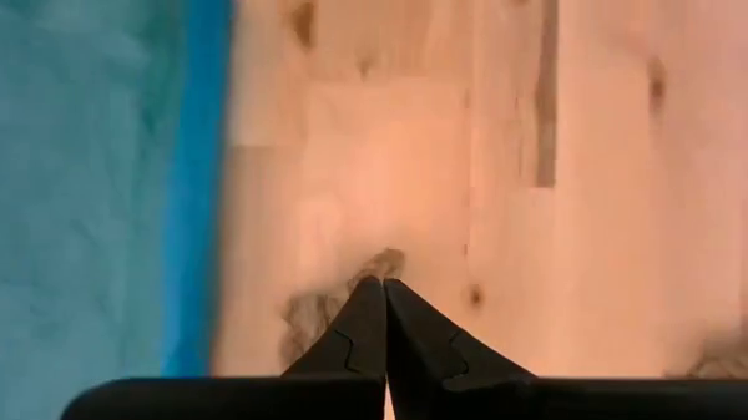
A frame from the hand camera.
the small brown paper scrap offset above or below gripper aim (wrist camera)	5.3cm down
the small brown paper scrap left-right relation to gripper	left
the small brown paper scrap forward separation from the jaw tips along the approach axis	8.6cm
